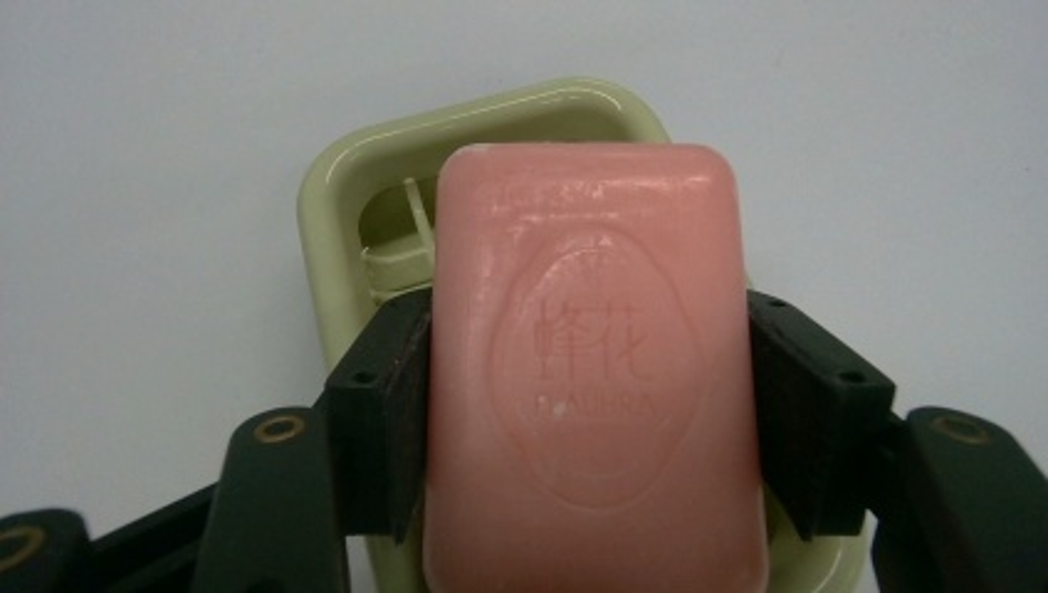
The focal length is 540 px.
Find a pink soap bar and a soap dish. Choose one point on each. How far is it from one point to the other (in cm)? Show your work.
Pink soap bar: at (594, 473), depth ≈ 7.0 cm
Soap dish: at (369, 186), depth ≈ 12.4 cm
Offset across the image ≈ 6.6 cm
Depth offset = 12.4 - 7.0 = 5.4 cm
Straight-line distance = sqrt(offset across the image^2 + depth offset^2) = sqrt(6.6^2 + 5.4^2) = 8.5 cm
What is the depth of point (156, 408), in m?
0.13
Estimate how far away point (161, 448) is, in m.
0.12
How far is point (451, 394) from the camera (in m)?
0.07
